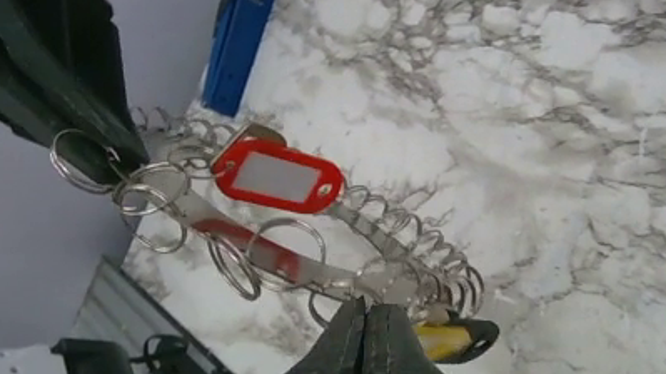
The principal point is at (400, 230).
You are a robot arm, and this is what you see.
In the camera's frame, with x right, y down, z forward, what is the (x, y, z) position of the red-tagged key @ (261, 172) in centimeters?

(-4.5, -1.9, 21.4)

